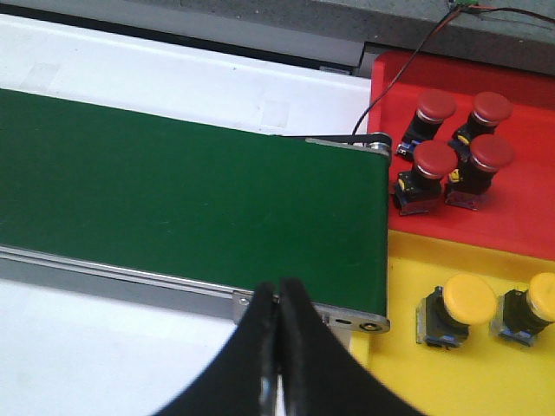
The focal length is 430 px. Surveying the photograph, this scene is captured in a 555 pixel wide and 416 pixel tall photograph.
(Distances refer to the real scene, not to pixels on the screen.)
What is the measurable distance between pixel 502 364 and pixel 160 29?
519 mm

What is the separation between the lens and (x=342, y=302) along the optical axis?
302 millimetres

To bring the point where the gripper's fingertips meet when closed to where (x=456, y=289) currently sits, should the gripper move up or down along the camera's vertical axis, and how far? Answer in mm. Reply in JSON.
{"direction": "down", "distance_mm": 33}

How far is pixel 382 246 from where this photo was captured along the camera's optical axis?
1.078ft

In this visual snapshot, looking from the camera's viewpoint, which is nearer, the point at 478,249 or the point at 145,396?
the point at 145,396

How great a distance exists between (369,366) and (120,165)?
26.0 cm

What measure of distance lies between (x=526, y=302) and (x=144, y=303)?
302 millimetres

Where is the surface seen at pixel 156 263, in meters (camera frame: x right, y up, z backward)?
(-0.085, -0.047, -0.310)

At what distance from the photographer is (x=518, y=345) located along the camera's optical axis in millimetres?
360

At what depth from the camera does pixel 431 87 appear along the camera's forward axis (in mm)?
531

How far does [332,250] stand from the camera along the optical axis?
1.065ft

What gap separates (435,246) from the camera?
38.4cm

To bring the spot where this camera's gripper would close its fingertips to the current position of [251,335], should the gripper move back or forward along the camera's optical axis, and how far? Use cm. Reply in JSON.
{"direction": "back", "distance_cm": 3.2}

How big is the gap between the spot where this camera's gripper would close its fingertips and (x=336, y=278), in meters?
0.202

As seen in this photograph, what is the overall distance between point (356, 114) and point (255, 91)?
12.4cm

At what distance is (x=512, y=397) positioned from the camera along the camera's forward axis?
1.107 feet

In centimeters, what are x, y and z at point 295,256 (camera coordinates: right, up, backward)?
(1.5, -4.4, -32.0)

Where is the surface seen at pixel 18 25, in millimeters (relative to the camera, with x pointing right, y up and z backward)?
(-326, 220, -548)

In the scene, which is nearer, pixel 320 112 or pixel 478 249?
pixel 478 249

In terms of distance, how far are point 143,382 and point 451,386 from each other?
24.0 cm

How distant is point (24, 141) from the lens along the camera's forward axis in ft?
1.185

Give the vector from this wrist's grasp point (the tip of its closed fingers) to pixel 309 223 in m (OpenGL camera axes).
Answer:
(0.024, 0.012, -0.220)

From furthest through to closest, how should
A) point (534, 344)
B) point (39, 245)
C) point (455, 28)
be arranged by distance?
point (455, 28), point (534, 344), point (39, 245)

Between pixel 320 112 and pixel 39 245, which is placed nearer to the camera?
pixel 39 245

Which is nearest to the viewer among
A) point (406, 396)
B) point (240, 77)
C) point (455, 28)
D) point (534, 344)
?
point (406, 396)

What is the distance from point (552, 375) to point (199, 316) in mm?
293

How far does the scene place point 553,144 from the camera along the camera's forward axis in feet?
1.624
